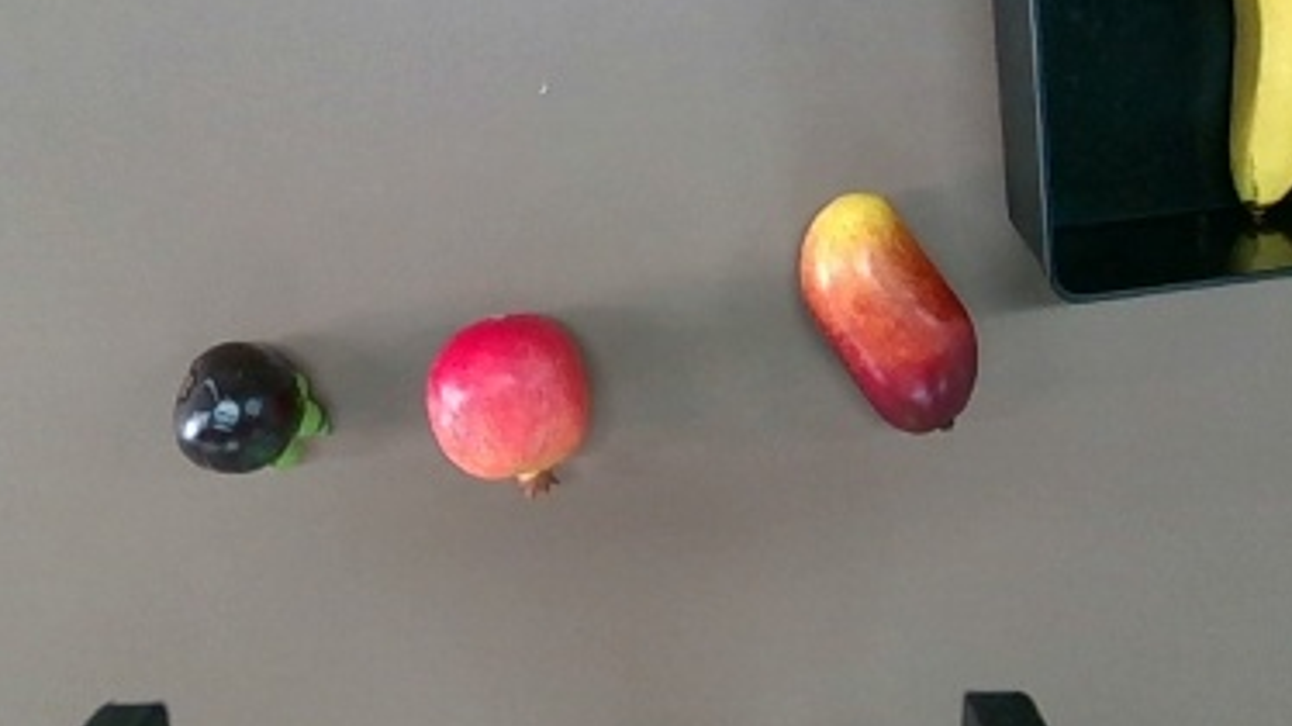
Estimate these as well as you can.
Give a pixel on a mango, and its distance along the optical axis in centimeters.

(886, 312), 61.8cm

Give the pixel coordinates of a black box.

(1020, 1)

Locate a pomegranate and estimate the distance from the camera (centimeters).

(509, 402), 61.1cm

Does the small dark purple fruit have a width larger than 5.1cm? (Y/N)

Y

